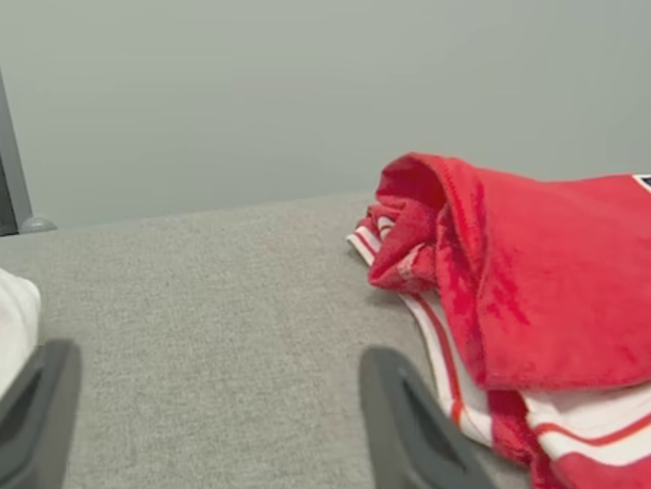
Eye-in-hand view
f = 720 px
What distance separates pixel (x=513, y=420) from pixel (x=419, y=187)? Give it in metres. roughly 0.130 metres
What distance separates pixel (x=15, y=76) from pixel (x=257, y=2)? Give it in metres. roughly 0.231 metres
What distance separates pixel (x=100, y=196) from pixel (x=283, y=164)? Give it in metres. roughly 0.190 metres
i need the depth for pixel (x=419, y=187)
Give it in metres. The camera is 0.323 metres from pixel (x=419, y=187).
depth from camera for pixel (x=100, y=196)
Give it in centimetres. Pixel (x=100, y=196) sits about 72.1 centimetres away.
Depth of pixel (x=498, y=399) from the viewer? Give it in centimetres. 23.2 centimetres from the camera.
